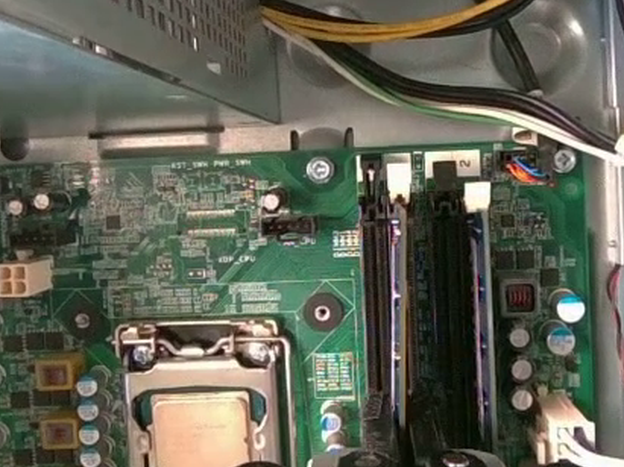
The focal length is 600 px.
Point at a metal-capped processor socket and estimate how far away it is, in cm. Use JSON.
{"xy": [201, 429], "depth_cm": 17.9}
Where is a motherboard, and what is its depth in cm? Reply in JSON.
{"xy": [110, 334], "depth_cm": 18.5}
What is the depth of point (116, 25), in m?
0.078
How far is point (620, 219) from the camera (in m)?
0.183
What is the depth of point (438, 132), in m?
0.186
